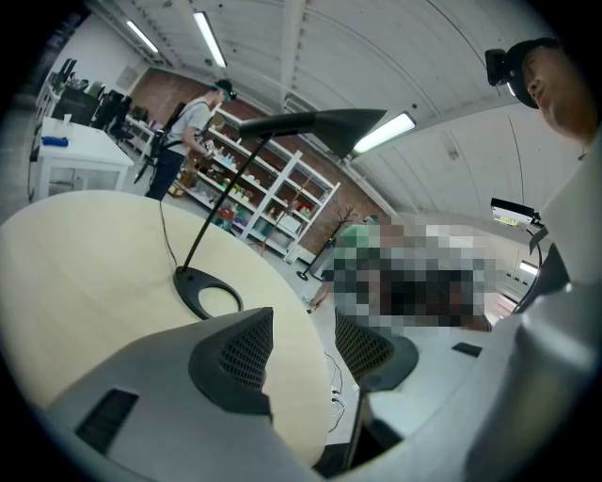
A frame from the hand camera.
estimated depth of the surface at (229, 257): 1.8 ft
depth order the surface at (283, 174) vs the surface at (292, 229) - farther: the surface at (292, 229)
more distant: the surface at (237, 190) or the surface at (327, 191): the surface at (327, 191)
camera range to the surface at (290, 256): 9.7 ft
